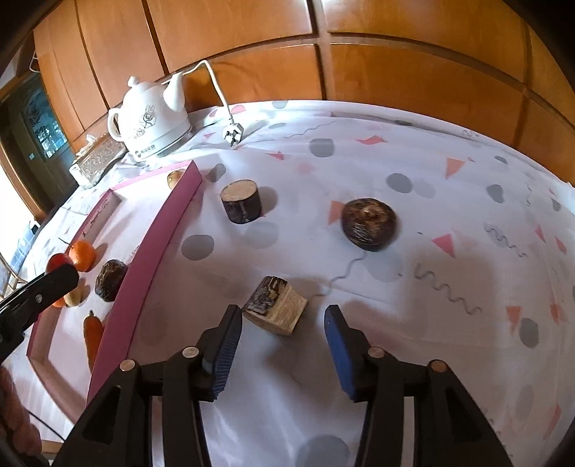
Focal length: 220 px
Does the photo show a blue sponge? Nope
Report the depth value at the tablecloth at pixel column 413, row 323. 12.3cm
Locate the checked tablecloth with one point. Can't see any checked tablecloth
